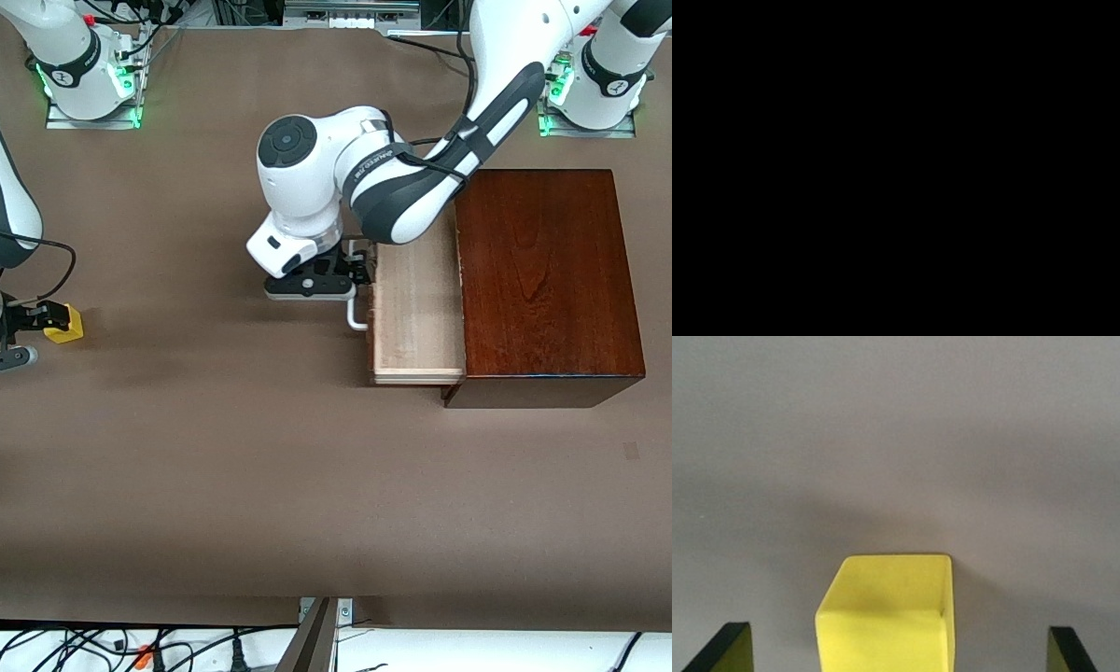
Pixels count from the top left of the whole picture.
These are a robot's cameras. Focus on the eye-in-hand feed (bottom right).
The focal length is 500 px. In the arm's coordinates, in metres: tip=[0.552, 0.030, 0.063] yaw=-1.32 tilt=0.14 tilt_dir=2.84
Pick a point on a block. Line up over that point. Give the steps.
Block: at (886, 638)
Where the gripper would land: (914, 592)
Offset right in the picture ≈ -0.009 m
Offset up in the picture ≈ -0.012 m
Picture right, in the arm's axes = (cos(yaw), sin(yaw)) = (cos(-1.32), sin(-1.32)) = (0.248, -0.969)
Picture up, in the arm's axes = (-sin(yaw), cos(yaw)) = (0.969, 0.248)
Move = offset right × picture right + offset up × picture up = -0.009 × (0.248, -0.969) + (-0.012) × (0.969, 0.248) = (-0.014, 0.006) m
New position = tip + move = (0.552, 0.030) + (-0.014, 0.006) = (0.538, 0.036) m
Length of the move = √((-0.014)² + 0.006²) = 0.015 m
Already lined up (within 0.02 m)? 0.015 < 0.02, so yes
